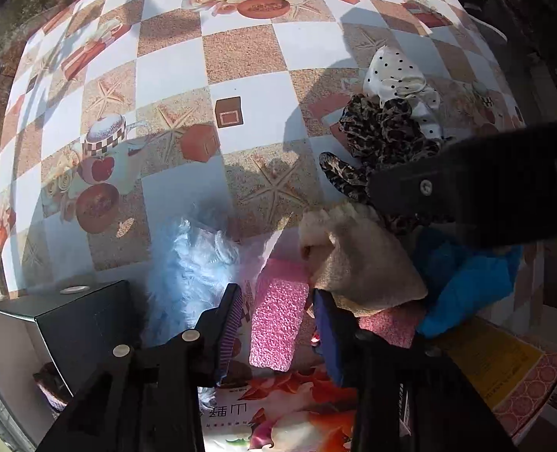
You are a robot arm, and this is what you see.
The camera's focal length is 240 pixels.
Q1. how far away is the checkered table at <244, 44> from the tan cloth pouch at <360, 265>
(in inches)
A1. 7.8 inches.

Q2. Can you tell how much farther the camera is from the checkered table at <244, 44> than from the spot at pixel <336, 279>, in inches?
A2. 2.0 inches.

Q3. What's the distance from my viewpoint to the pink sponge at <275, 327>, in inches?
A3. 4.0 inches.

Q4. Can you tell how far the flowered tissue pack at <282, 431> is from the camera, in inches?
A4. 4.2 inches.

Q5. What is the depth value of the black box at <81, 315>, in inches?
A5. 3.7 inches.

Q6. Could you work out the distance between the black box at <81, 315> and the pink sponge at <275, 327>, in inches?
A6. 4.4 inches.

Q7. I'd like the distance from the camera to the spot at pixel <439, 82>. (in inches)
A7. 7.0 inches.

